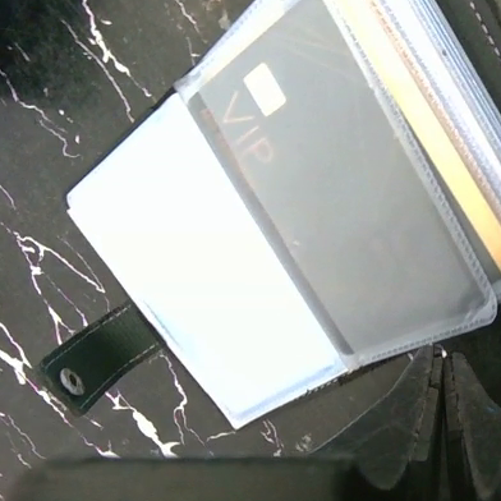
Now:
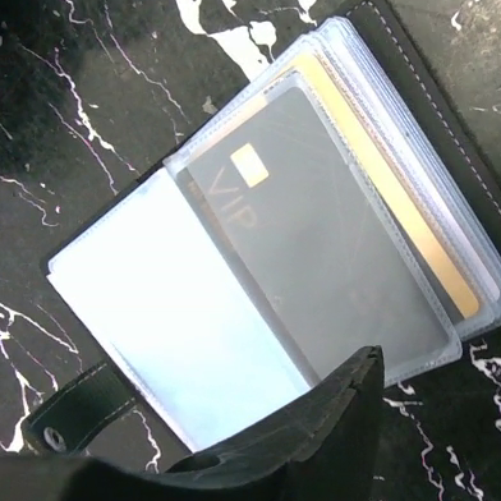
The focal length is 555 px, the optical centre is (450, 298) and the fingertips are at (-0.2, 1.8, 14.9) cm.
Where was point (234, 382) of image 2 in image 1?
[253, 332]
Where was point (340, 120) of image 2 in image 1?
[364, 34]
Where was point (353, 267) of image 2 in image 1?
[378, 211]
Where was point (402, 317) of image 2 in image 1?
[432, 271]
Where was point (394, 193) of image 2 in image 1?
[426, 125]
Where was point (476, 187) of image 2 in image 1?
out of view
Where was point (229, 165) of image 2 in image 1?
[242, 89]
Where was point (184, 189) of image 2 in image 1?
[197, 117]
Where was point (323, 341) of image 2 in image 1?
[345, 294]
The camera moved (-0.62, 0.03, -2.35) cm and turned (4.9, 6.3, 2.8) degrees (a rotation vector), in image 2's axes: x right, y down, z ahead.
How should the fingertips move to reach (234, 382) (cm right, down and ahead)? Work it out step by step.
In image 1: (253, 332)
Lens distortion: small
With the camera's turn undone = (253, 332) rotated by (-4.9, -6.3, -2.8) degrees = (182, 395)
Shift in x = 182 − 234 = -52 px
Pixels from centre = 182 − 450 = -268 px
Depth = (focal length × move right − pixels from centre × move ahead) / shift = (555 × (-0.62) − (-268) × (-2.35)) / (-52) = (-344.1 − 629.8) / (-52) = -973.9 / (-52) = 18.7 cm
Right of the camera = (x − centre x) × depth / focal length = (234 − 450) × 18.7 / 555 = -7.3 cm
Down from the camera = (y − centre y) × depth / focal length = (382 − 298) × 18.7 / 555 = 2.8 cm
Offset = (right, down, depth) − fingertips = (-7.3, 2.8, 18.7) − (-0.2, 1.8, 14.9) = (-7.1, 1.0, 3.8) cm
Is that point where the fingertips would close? no
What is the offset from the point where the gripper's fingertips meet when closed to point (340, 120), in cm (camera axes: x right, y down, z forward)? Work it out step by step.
In image 1: (364, 34)
Lens distortion: small
With the camera's turn undone = (364, 34) rotated by (-4.9, -6.3, -2.8) degrees = (293, 90)
Shift in x = 293 − 340 = -47 px
Pixels from centre = 293 − 450 = -157 px
Depth = (focal length × move right − pixels from centre × move ahead) / shift = (555 × (-0.62) − (-157) × (-2.35)) / (-47) = (-344.1 − 368.95) / (-47) = -713.05 / (-47) = 15.2 cm
Right of the camera = (x − centre x) × depth / focal length = (340 − 450) × 15.2 / 555 = -3.0 cm
Down from the camera = (y − centre y) × depth / focal length = (120 − 298) × 15.2 / 555 = -4.9 cm
Offset = (right, down, depth) − fingertips = (-3.0, -4.9, 15.2) − (-0.2, 1.8, 14.9) = (-2.8, -6.7, 0.3) cm
Is that point where the fingertips would close? no
